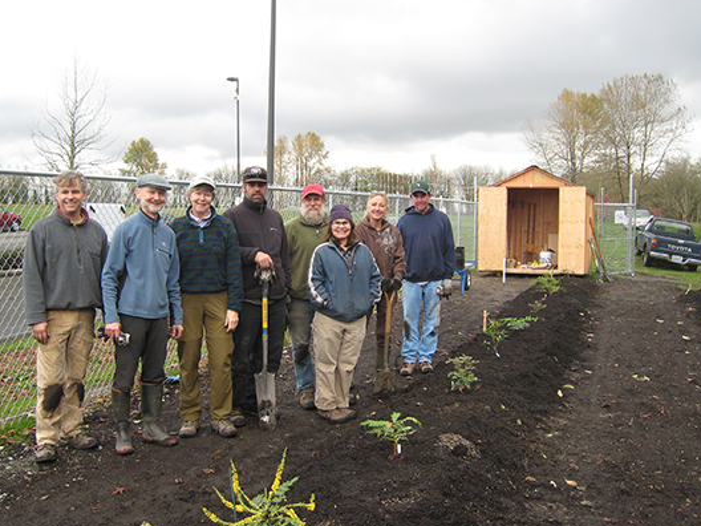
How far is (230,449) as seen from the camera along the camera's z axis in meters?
4.24

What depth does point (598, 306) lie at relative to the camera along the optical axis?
11392 millimetres

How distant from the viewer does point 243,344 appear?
4.81 m

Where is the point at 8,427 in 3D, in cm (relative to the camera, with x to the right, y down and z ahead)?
(-272, 131, 449)

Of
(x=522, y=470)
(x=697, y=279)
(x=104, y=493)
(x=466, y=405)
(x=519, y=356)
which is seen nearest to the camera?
(x=104, y=493)

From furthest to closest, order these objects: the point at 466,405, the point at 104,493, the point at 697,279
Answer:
the point at 697,279 > the point at 466,405 > the point at 104,493

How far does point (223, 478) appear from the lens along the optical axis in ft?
12.4

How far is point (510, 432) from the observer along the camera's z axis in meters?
4.80

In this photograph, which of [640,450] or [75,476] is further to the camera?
[640,450]

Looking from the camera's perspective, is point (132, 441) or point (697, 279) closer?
point (132, 441)

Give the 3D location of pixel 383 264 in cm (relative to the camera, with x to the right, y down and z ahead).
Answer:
(32, 2, 575)

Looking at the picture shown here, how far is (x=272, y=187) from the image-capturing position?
6304mm

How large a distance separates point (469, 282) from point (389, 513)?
1007 cm

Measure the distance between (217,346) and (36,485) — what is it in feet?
4.98

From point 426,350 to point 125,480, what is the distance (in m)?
3.70

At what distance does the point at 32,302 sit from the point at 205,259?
1.23 metres

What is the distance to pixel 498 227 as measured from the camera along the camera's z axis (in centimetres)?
1531

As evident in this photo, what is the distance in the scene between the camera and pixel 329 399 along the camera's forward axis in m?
4.91

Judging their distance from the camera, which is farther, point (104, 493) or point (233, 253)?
point (233, 253)

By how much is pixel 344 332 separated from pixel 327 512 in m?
1.90

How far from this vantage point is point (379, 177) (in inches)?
584

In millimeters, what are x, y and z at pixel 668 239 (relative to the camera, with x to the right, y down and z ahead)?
(10562, -772, 19934)

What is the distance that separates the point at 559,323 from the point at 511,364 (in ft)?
8.92
